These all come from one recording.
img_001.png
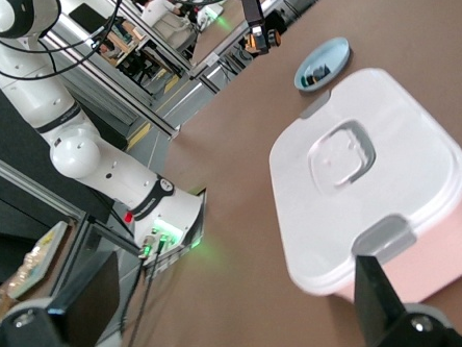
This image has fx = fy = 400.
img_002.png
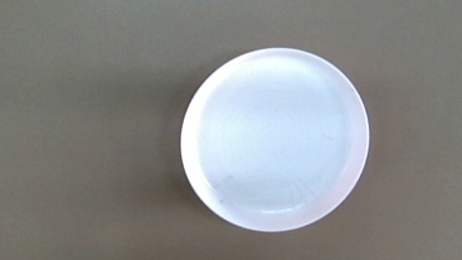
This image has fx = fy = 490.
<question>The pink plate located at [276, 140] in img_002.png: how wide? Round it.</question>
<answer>about 19 cm</answer>
